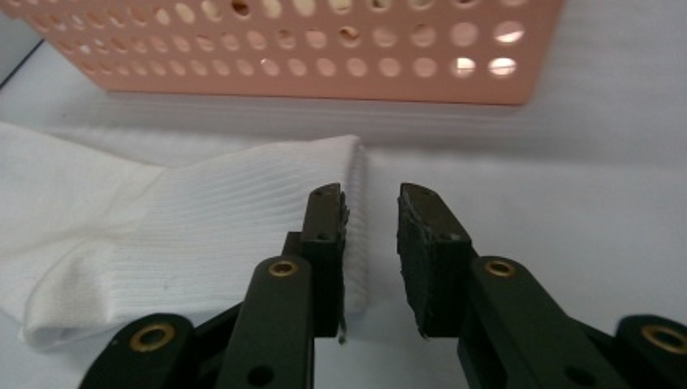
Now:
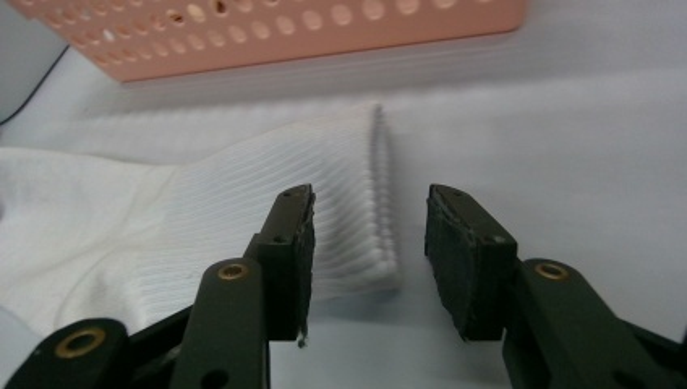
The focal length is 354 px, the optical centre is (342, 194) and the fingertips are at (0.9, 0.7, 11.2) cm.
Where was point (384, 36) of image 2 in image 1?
[396, 91]
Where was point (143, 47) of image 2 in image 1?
[138, 63]
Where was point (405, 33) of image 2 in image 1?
[417, 92]
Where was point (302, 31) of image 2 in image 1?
[313, 75]
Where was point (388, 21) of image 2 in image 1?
[402, 79]
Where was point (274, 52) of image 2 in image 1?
[279, 89]
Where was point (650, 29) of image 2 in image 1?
[644, 125]
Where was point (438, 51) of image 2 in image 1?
[447, 113]
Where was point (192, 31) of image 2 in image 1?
[196, 57]
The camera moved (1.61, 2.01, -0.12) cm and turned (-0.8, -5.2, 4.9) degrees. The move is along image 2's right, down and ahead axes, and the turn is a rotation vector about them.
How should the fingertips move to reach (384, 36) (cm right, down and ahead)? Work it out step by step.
In image 1: (396, 91)
Lens distortion: small
Without the rotation = (396, 91) rotated by (0.8, 5.2, -4.9) degrees = (420, 78)
Parallax in y = 78 − 36 = 42 px
Pixels from centre = 78 − 194 = -116 px
Depth = (focal length × move down − pixels from centre × move ahead) ÷ parallax = (354 × 2.01 − (-116) × (-0.12)) ÷ 42 = (711.54 − 13.92) ÷ 42 = 697.62 ÷ 42 = 16.6 cm
Right of the camera = (x − centre x) × depth ÷ focal length = (384 − 342) × 16.6 ÷ 354 = 2.0 cm
Down from the camera = (y − centre y) × depth ÷ focal length = (36 − 194) × 16.6 ÷ 354 = -7.4 cm
Offset = (right, down, depth) − fingertips = (2.0, -7.4, 16.6) − (0.9, 0.7, 11.2) = (1.1, -8.1, 5.4) cm
Would the fingertips close on that exact spot? no
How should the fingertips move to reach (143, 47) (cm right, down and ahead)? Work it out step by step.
In image 1: (138, 63)
Lens distortion: small
Without the rotation = (138, 63) rotated by (0.8, 5.2, -4.9) degrees = (168, 80)
Parallax in y = 80 − 47 = 33 px
Pixels from centre = 80 − 194 = -114 px
Depth = (focal length × move down − pixels from centre × move ahead) ÷ parallax = (354 × 2.01 − (-114) × (-0.12)) ÷ 33 = (711.54 − 13.68) ÷ 33 = 697.86 ÷ 33 = 21.1 cm
Right of the camera ≈ -12.0 cm
Down from the camera ≈ -8.9 cm
Offset = (right, down, depth) − fingertips = (-12.0, -8.9, 21.1) − (0.9, 0.7, 11.2) = (-12.9, -9.6, 9.9) cm
Would the fingertips close on that exact spot? no
